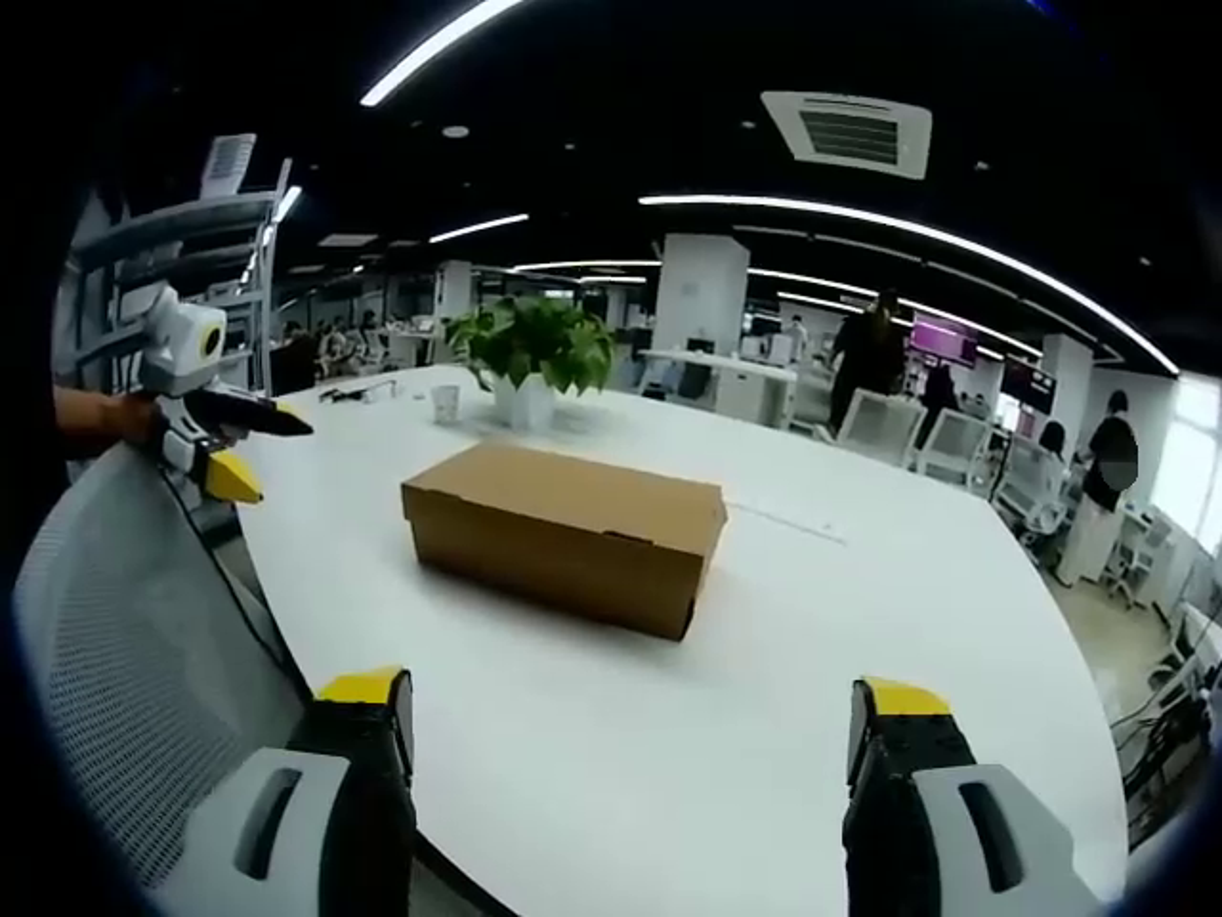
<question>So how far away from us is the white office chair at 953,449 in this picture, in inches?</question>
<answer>79.5</answer>
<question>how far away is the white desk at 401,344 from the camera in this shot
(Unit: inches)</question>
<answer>188.2</answer>
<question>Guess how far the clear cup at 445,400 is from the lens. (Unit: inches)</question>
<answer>33.5</answer>
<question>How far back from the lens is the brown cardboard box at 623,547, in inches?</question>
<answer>12.1</answer>
